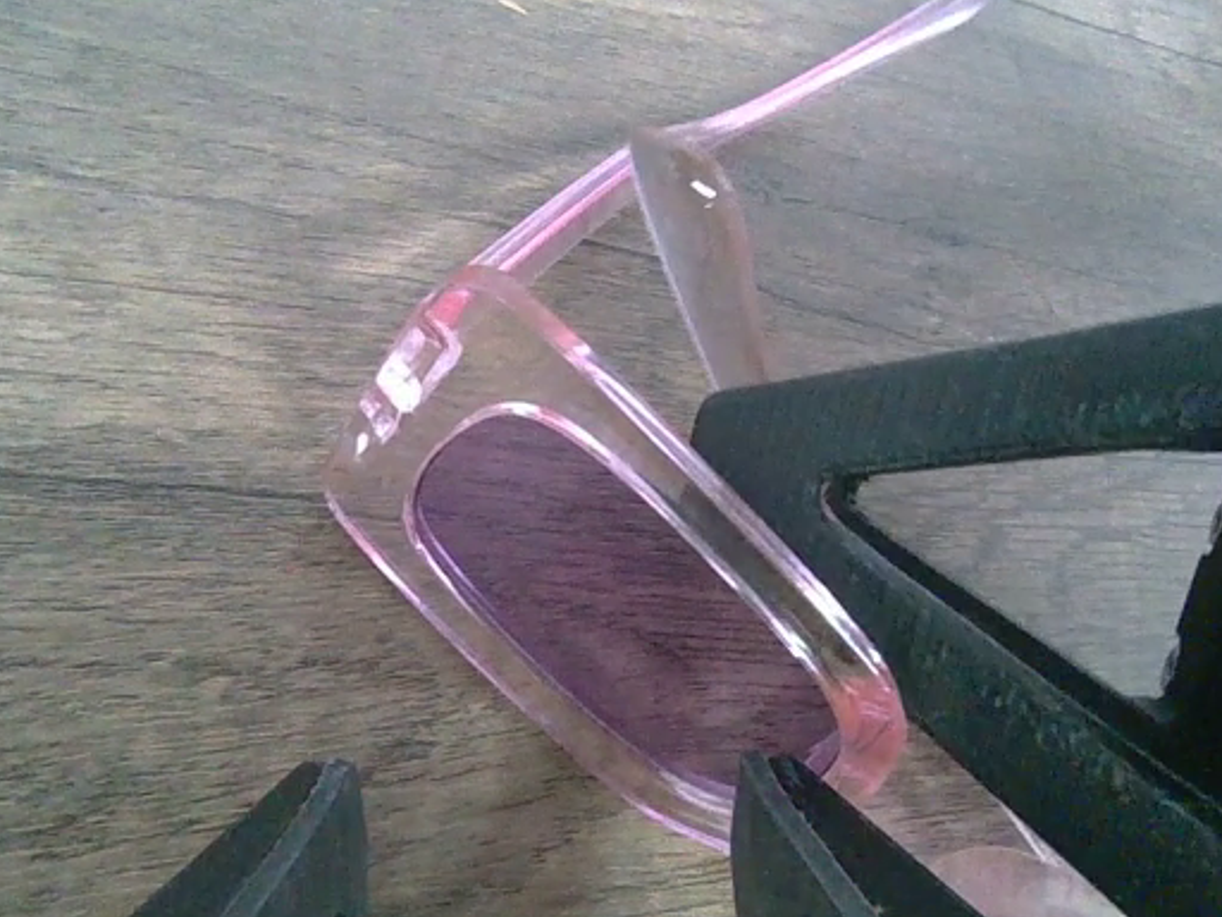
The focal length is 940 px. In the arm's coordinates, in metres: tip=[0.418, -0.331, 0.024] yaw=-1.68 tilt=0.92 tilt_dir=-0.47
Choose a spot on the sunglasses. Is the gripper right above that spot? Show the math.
Sunglasses: pixel (607, 586)
Where the gripper would land: (499, 821)
Offset right in the image ≈ 0.015 m
Offset up in the image ≈ 0.030 m
Image right, in the arm's axes = (cos(yaw), sin(yaw)) = (cos(-1.68), sin(-1.68)) = (-0.109, -0.994)
Image up, in the arm's axes = (-sin(yaw), cos(yaw)) = (0.994, -0.109)
Move = offset right × image right + offset up × image up = 0.015 × (-0.109, -0.994) + 0.030 × (0.994, -0.109) = (0.028, -0.018) m
Goal = tip + move = (0.418, -0.331) + (0.028, -0.018) = (0.446, -0.349) m
Distance to move = √(0.028² + (-0.018)²) = 0.033 m
Lined up (within 0.02 m)? 0.033 ≥ 0.02, so no
